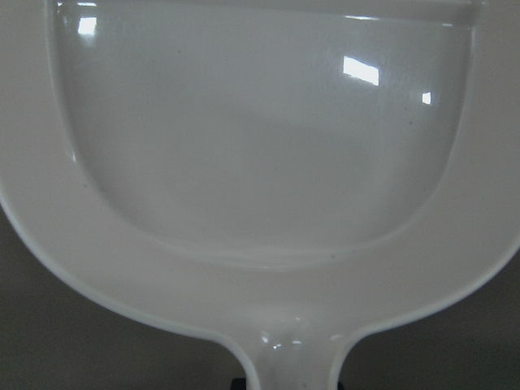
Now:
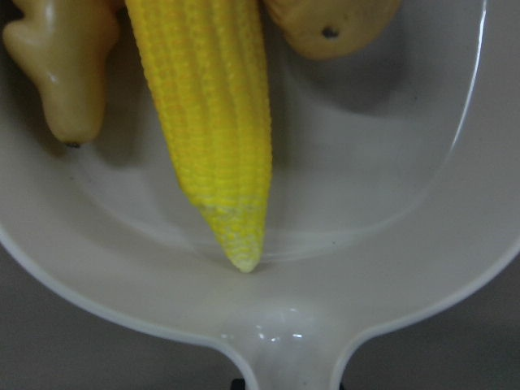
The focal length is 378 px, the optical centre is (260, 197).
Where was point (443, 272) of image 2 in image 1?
[481, 243]
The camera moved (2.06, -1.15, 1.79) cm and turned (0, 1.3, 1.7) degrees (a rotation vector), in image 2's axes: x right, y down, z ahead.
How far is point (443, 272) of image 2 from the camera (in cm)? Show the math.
Same point in image 1: (481, 243)
Lens distortion: small
Without the rotation = (481, 243) rotated by (0, -1.3, -1.7) degrees = (471, 236)
Shift in y = 236 - 272 = -36 px
Pixels from centre = 236 - 197 = 39 px
Depth = (focal length * move down - pixels from centre * move ahead) / shift = (378 * (-1.15) - 39 * 1.79) / (-36) = (-434.7 - 69.81) / (-36) = -504.51 / (-36) = 14.0 cm
